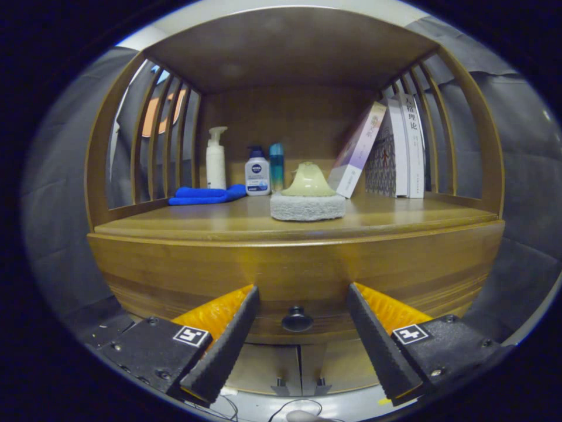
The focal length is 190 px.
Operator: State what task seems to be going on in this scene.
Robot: A two-jawed gripper, held open, seems to be approaching a wooden cabinet, perhaps to pull its drawer knob or handle the items on the shelf.
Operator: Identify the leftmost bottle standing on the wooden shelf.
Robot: It is a white pump dispenser bottle.
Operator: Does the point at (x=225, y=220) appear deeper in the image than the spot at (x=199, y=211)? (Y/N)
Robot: N
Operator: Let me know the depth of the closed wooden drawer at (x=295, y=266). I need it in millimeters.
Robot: 138 mm
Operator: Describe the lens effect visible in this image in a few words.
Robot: Strong fisheye distortion with dark corners.
